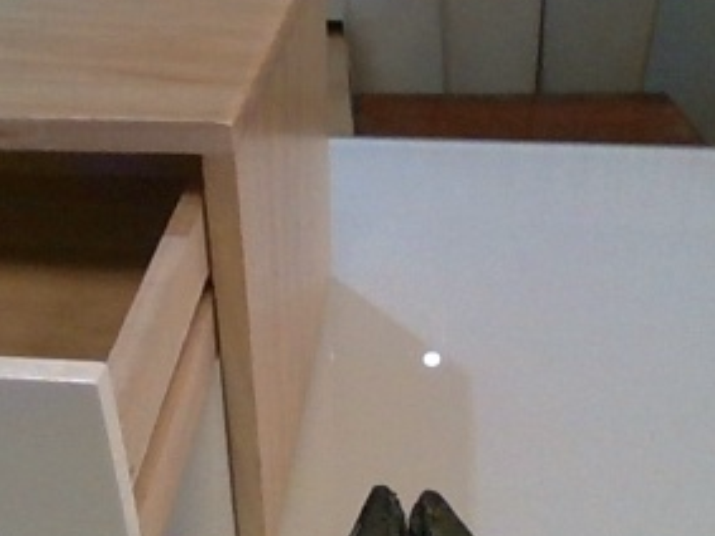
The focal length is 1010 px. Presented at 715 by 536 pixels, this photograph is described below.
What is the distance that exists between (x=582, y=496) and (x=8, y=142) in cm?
32.4

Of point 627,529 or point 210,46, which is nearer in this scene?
point 210,46

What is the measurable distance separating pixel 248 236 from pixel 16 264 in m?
0.118

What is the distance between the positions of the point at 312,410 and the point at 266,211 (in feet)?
0.643

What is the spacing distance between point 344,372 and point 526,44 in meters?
0.751

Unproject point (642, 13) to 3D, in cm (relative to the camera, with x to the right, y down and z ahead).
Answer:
(33.4, -29.8, 120.0)

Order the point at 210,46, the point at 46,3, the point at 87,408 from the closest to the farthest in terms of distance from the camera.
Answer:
the point at 87,408, the point at 210,46, the point at 46,3

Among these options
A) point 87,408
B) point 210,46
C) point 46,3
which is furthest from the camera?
point 46,3

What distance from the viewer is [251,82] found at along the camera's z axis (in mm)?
354

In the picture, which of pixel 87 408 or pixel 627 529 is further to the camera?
pixel 627 529

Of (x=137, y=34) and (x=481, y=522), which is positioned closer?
(x=137, y=34)

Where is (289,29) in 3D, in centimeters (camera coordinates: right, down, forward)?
(-2.9, -10.1, 42.9)

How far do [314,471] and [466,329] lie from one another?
16.1 cm

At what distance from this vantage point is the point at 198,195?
0.345 metres

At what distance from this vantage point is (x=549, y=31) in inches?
48.38

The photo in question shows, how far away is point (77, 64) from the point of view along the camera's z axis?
1.219 feet

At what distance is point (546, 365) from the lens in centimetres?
59.9

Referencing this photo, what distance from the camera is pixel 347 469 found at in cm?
51.6

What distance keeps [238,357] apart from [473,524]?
0.175 metres

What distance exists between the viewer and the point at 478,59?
3.998 feet

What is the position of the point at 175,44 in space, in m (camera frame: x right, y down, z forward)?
(-0.071, -0.087, 0.391)

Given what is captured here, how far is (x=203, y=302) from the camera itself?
1.160 feet

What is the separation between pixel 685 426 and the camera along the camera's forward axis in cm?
55.1
